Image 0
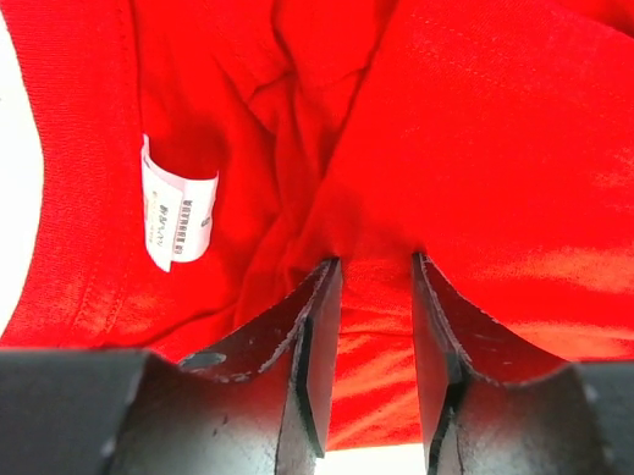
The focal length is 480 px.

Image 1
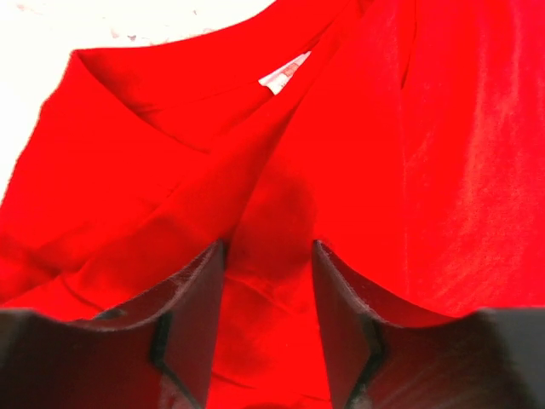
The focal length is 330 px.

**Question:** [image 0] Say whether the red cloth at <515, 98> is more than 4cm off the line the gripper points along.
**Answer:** yes

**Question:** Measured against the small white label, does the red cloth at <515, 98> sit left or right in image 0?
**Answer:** right

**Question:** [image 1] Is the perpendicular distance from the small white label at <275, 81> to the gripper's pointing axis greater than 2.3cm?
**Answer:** yes

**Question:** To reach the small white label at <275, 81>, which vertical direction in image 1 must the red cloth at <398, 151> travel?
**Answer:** up

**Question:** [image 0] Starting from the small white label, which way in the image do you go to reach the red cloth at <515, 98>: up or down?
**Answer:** up

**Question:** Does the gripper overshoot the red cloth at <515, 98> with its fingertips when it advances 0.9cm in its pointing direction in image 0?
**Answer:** no

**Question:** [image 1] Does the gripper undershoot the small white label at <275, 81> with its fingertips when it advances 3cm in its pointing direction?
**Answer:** yes

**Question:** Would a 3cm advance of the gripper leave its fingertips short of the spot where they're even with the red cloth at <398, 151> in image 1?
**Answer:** yes

